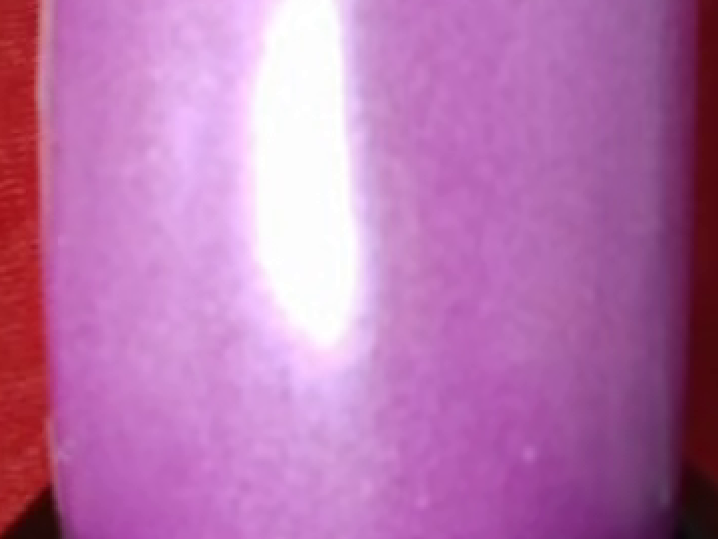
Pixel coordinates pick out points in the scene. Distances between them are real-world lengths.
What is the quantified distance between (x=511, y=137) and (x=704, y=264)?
24.9 cm

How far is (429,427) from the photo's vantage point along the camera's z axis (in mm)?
77

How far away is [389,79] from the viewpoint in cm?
7.4

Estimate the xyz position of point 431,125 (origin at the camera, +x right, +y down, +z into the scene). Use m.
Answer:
(0.004, -0.009, 0.075)

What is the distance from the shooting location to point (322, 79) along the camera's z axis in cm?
7.4

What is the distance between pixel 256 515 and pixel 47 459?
0.818ft

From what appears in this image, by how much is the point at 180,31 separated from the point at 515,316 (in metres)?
0.028

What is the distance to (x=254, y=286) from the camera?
0.249 ft

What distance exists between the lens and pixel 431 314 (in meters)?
0.076

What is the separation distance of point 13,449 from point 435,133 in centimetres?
26.0

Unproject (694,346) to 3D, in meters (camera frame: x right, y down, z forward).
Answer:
(0.085, 0.020, 0.315)

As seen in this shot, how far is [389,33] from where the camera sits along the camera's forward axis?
0.244 feet

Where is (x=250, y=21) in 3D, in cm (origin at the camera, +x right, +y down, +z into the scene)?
(-0.7, -1.5, 7.5)

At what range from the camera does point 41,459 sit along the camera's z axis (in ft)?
1.029

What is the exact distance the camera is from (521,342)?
7.8 centimetres

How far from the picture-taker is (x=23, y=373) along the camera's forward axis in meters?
0.309

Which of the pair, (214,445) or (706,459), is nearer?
(214,445)

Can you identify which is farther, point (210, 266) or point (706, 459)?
point (706, 459)

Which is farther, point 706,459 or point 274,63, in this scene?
point 706,459
